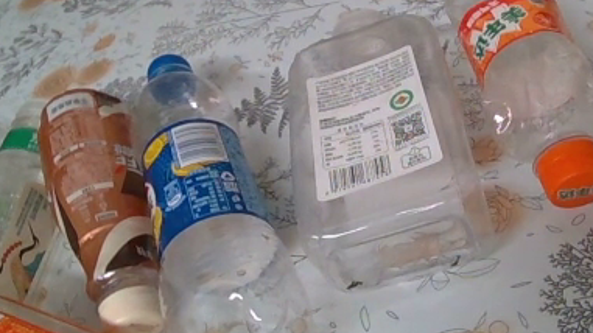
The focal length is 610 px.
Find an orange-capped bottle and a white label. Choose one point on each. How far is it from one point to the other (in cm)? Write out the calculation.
Orange-capped bottle: pixel (534, 73), depth ≈ 27.9 cm
White label: pixel (374, 136), depth ≈ 29.1 cm
Offset in the image plane ≈ 7.9 cm
Depth offset = 29.1 - 27.9 = 1.2 cm
Total distance = sqrt(offset in the image plane^2 + depth offset^2) = sqrt(7.9^2 + 1.2^2) = 8.0 cm
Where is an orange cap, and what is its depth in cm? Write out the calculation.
Location: (571, 167)
Edges: (559, 141), (589, 202)
Size in the image = sqrt((589 - 559)^2 + (202 - 141)^2) = 68 px
True size ≈ 3.1 cm
Depth = focal length * true size / size in the image = 610 * 3.1 / 68 = 27.8 cm
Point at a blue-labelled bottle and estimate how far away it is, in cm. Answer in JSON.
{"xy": [229, 287], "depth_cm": 25.4}
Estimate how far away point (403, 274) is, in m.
0.286
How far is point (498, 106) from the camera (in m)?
0.292
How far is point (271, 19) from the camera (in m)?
0.473
